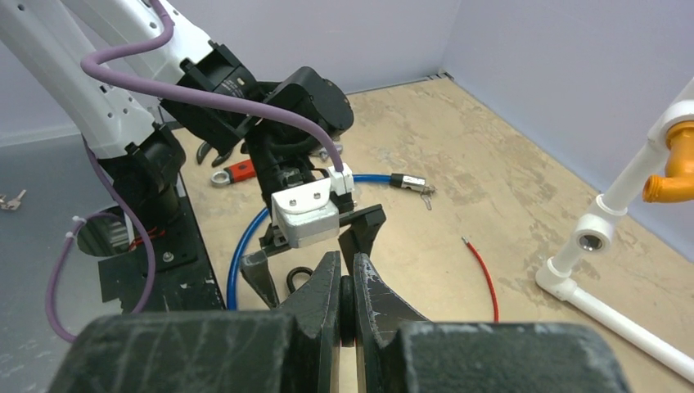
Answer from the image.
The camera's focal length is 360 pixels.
In terms of depth, which comes first from the camera: the spot at (x=363, y=88) or the spot at (x=553, y=293)?
Options: the spot at (x=363, y=88) | the spot at (x=553, y=293)
=> the spot at (x=553, y=293)
Which is the more faraway one, the spot at (x=201, y=309) or the spot at (x=199, y=172)?
Options: the spot at (x=199, y=172) | the spot at (x=201, y=309)
=> the spot at (x=199, y=172)
I'd like the distance from the camera to the spot at (x=498, y=293).
Options: 51 cm | 152 cm | 106 cm | 73 cm
=> 51 cm
Camera distance of the spot at (x=45, y=313)?
Options: 158 cm | 41 cm | 21 cm | 81 cm
=> 41 cm
How much distance separates the camera from the spot at (x=218, y=70)?
Options: 33 cm | 18 cm
=> 33 cm
